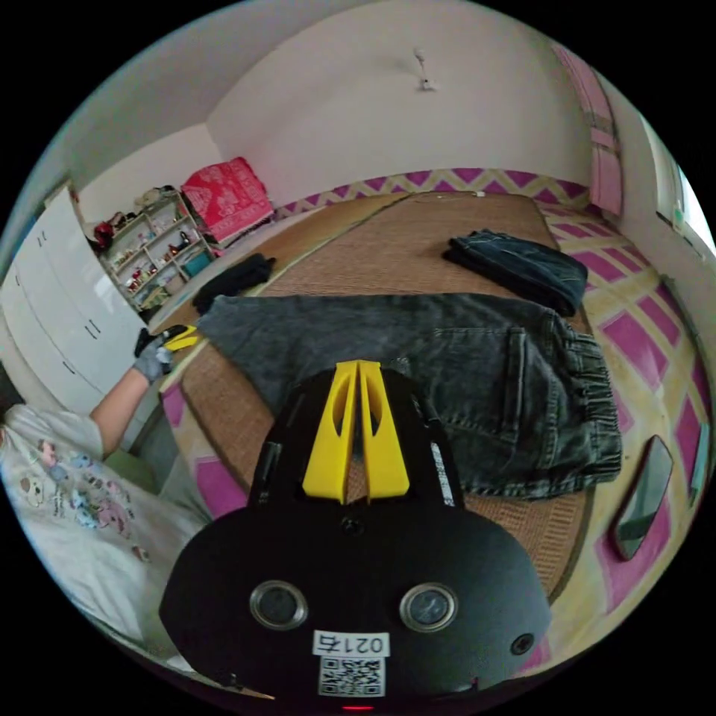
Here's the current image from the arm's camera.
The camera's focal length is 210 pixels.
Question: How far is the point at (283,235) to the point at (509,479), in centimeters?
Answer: approximately 192.6 cm

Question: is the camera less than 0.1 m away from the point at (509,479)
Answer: no

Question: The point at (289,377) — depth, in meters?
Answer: approximately 0.415 m

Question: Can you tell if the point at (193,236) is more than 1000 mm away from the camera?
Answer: yes

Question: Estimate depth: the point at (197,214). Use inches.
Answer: approximately 71.8 in

